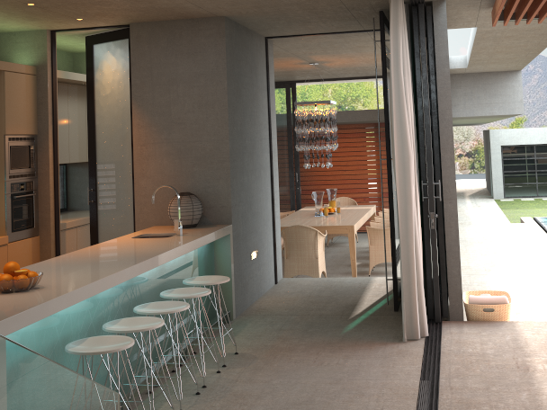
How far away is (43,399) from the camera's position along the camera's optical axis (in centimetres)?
164

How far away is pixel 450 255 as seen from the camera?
293 inches

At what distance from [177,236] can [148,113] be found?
152 centimetres

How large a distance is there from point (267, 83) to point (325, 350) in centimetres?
388

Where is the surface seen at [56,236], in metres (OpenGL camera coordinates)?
(-2.24, -0.32, -8.38)

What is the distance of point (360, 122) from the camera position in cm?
1860

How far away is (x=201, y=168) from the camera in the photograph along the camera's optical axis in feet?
25.9

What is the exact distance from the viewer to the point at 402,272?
6717 mm

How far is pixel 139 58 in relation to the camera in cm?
794

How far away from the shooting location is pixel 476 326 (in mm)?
7236

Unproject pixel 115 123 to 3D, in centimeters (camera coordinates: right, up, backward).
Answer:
(-168, 86, -846)

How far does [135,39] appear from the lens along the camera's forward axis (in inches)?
312

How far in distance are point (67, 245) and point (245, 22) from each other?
3.13 m

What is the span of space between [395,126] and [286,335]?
6.76ft

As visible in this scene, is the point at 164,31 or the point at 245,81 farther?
the point at 245,81

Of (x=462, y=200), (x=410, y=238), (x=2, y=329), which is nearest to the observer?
(x=2, y=329)

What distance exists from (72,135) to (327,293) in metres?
3.52

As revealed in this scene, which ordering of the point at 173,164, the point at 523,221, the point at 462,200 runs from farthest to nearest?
the point at 462,200
the point at 523,221
the point at 173,164

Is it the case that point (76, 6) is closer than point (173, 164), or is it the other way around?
point (76, 6)

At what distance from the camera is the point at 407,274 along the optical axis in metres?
6.77

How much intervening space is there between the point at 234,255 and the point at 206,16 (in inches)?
93.1

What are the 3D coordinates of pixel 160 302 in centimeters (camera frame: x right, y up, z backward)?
(-77, -66, -564)

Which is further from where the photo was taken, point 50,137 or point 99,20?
point 50,137
